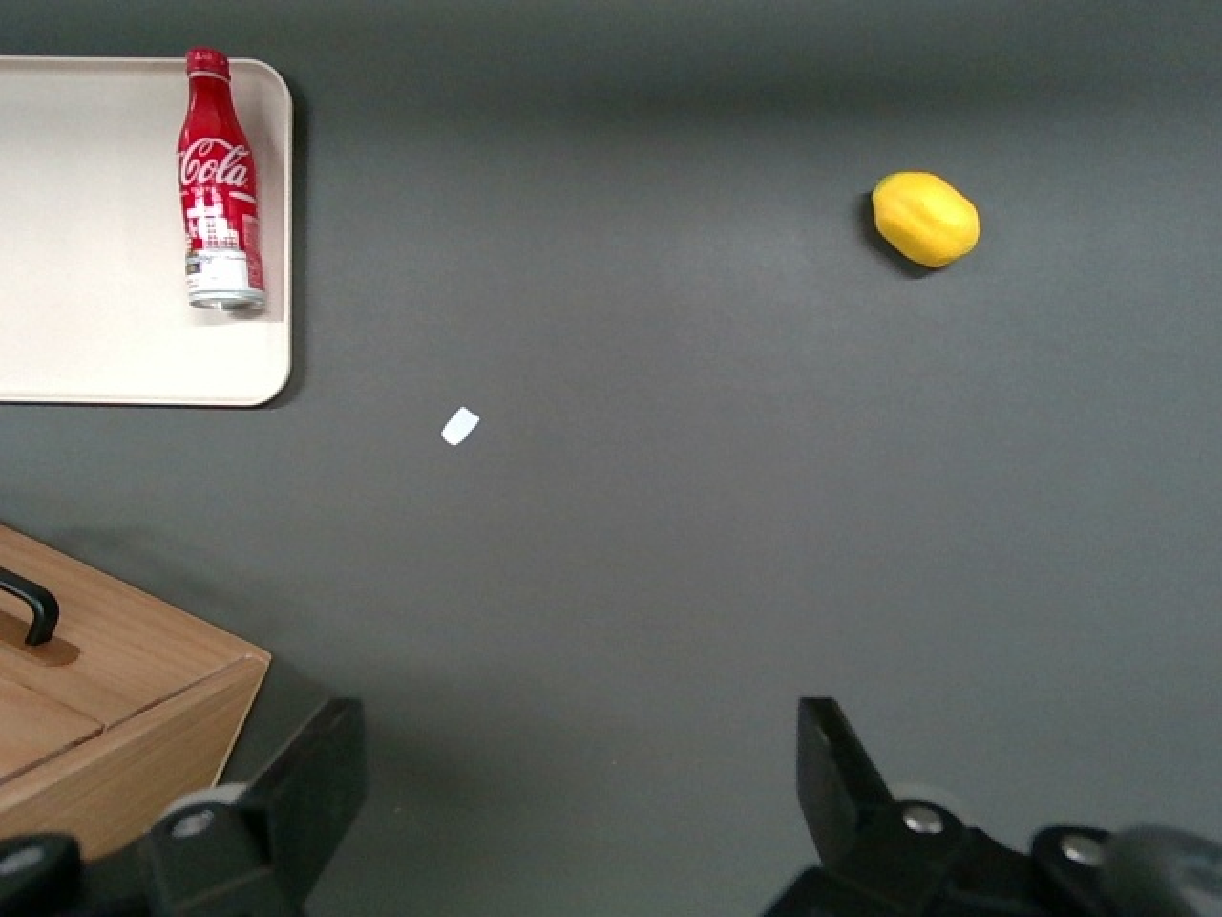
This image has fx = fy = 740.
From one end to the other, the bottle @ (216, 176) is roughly 0.190 meters.
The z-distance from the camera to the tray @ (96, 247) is 0.579 meters.
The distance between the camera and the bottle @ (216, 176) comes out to 0.532 meters.
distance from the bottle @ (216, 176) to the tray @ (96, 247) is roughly 0.136 meters
